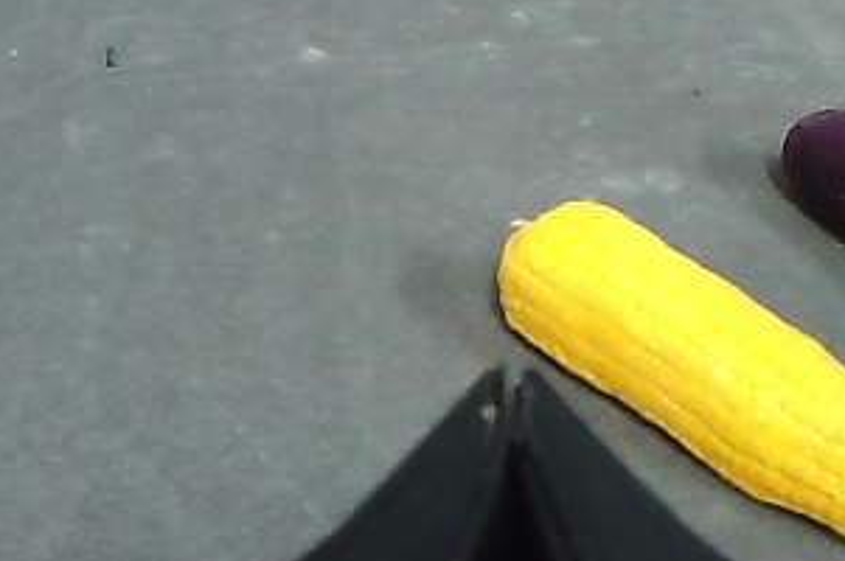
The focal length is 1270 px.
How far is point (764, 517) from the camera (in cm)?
33.3
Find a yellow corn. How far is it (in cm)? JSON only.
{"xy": [596, 293], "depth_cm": 35.0}
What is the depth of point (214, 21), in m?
0.516
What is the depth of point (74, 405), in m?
0.327
